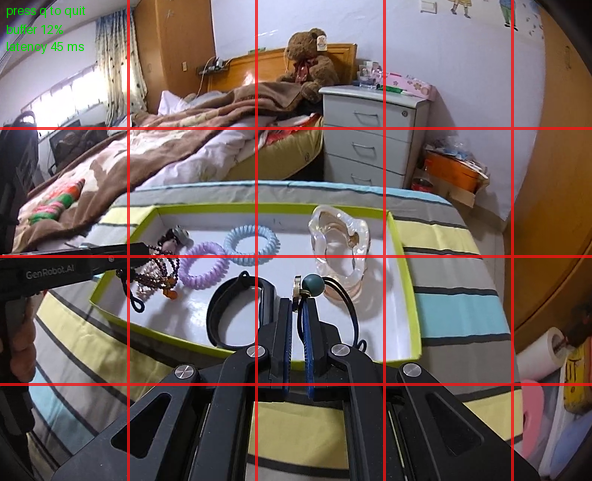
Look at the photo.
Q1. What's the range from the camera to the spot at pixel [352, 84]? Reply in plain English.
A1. The spot at pixel [352, 84] sits about 98.9 cm away.

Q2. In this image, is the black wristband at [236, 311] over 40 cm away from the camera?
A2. no

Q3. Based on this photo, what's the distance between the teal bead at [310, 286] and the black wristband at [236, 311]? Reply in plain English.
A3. I'd say 8.4 cm.

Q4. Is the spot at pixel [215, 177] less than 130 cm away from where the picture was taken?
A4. yes

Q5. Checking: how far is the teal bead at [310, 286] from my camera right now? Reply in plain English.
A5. Roughly 12.7 cm.

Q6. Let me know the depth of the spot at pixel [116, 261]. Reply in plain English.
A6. About 13.0 cm.

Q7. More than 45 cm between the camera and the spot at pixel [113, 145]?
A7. yes

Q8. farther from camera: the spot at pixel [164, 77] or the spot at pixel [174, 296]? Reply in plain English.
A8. The spot at pixel [164, 77] is further.

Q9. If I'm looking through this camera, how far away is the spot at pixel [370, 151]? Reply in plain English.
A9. 86.3 cm from the camera.

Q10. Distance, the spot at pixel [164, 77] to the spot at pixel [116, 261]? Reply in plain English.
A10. The distance is about 219.0 cm.

